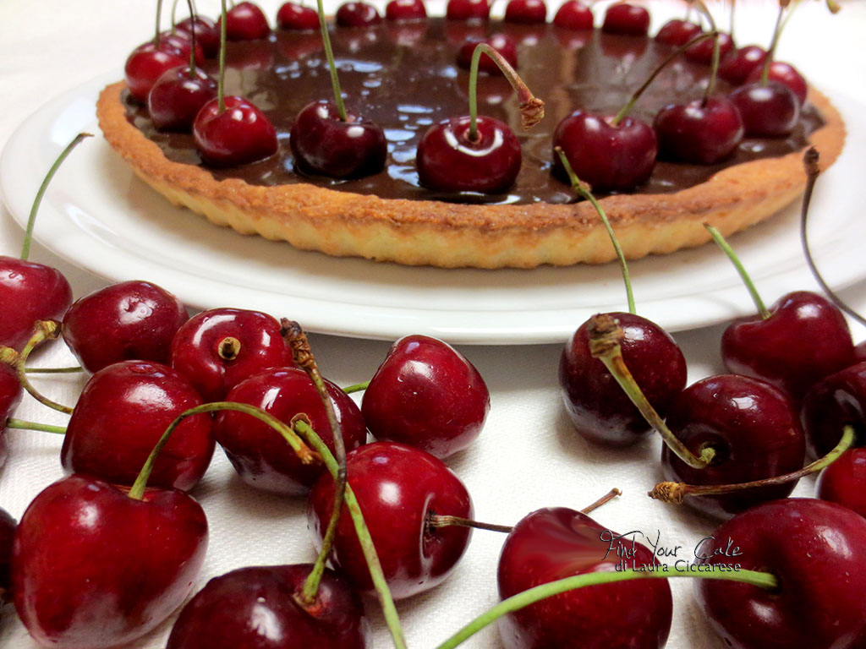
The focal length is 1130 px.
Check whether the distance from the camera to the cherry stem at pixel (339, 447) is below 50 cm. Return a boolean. true
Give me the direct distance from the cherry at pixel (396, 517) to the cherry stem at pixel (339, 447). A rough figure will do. 2 cm
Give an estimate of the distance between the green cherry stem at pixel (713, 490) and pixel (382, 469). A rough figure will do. 6 cm
